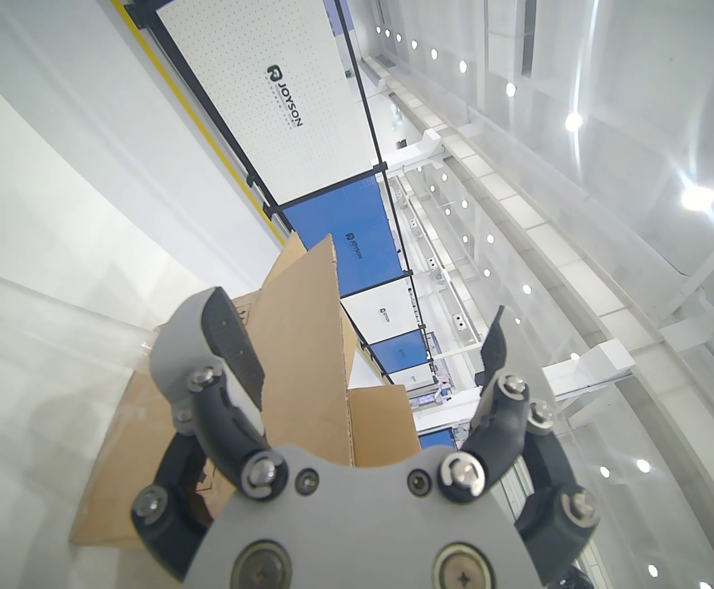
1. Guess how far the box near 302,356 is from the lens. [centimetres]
19.8 cm
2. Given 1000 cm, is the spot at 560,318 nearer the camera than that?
Yes
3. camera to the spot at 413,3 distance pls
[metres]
6.122 m
